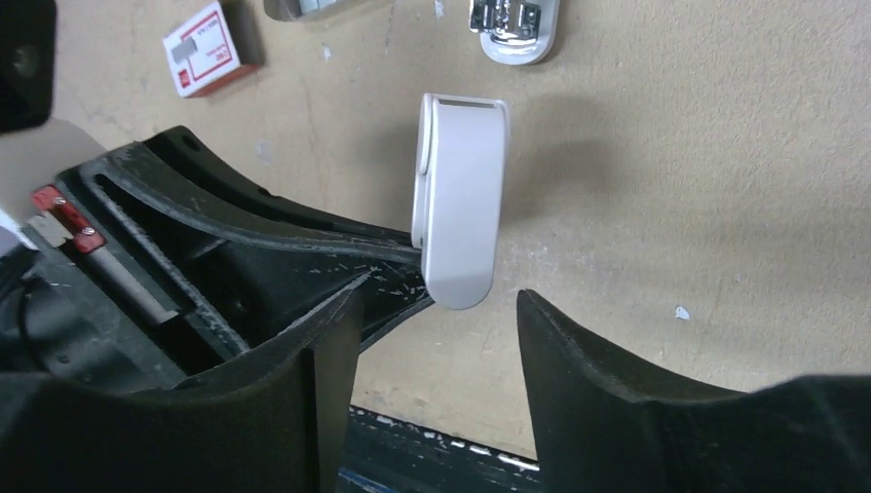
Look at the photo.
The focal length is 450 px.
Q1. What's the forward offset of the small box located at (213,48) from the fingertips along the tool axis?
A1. 17 centimeters

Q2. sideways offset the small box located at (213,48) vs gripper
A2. left by 13 centimeters

